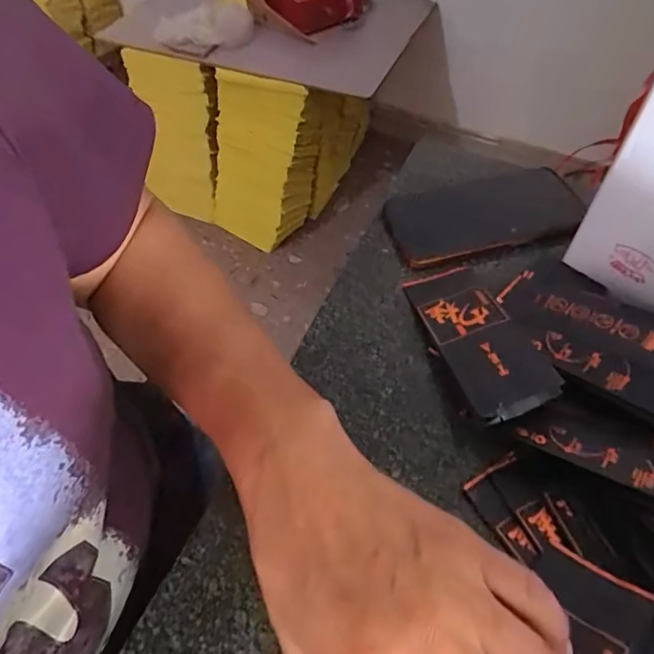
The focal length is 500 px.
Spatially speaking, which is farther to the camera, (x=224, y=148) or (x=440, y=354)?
(x=224, y=148)

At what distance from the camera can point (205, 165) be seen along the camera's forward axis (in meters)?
1.41

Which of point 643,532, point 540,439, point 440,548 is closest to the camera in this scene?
point 440,548

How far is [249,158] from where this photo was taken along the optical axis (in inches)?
51.64

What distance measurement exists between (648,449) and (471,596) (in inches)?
5.65

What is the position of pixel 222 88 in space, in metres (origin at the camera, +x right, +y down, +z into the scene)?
(-0.259, -0.595, 1.232)

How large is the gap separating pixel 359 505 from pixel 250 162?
1246 millimetres

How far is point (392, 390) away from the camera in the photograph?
1.067 ft

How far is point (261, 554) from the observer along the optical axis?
207mm

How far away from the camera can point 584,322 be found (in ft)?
1.00

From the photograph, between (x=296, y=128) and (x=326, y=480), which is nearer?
(x=326, y=480)

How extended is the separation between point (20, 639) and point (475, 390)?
246 millimetres

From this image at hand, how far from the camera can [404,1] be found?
1.36 metres

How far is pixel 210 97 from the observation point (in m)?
1.28

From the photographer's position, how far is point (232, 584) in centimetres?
26.8

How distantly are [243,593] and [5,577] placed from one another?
11.7 cm

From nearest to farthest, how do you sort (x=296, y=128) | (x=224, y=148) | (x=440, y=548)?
(x=440, y=548), (x=296, y=128), (x=224, y=148)

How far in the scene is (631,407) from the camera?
26.7cm

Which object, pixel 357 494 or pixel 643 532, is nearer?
pixel 357 494

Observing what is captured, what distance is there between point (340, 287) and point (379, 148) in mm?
1389

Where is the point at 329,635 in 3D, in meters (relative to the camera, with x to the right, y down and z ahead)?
(0.001, 0.108, 0.180)

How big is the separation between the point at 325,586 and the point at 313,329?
19.5 centimetres

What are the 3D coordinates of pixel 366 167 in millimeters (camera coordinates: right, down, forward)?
(130, -525, 1607)
